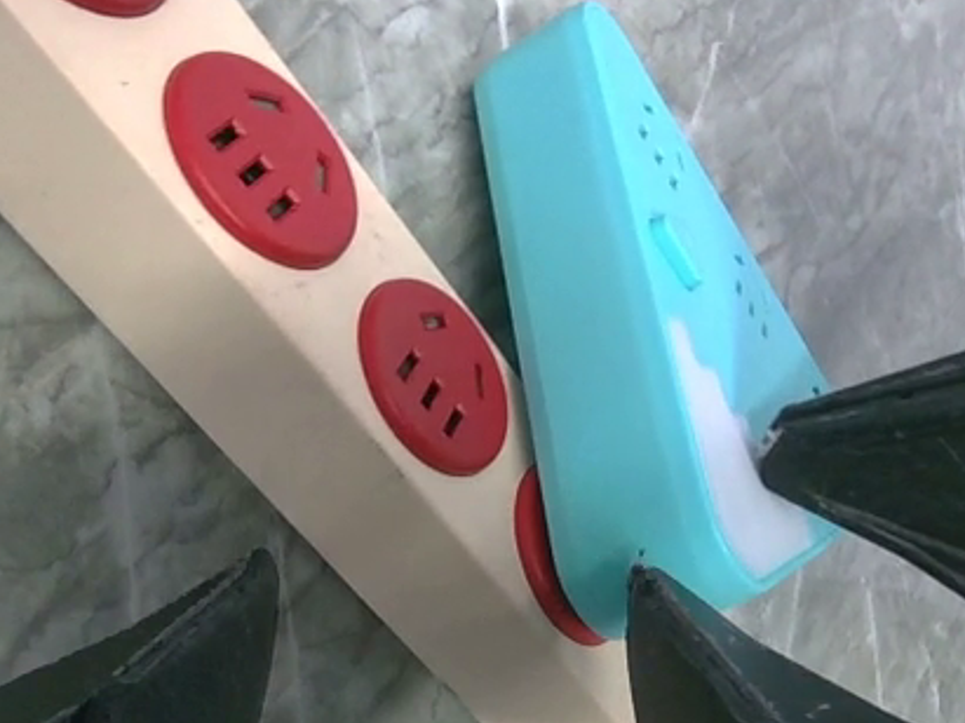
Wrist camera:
If the teal socket block at (663,350) were nudged slightly to the left from the camera's view, would the teal socket block at (663,350) and the beige power strip end up closer together or further apart? closer together
If I want a cropped picture showing the teal socket block at (663,350) without the beige power strip, should I cut from the left or right side? left
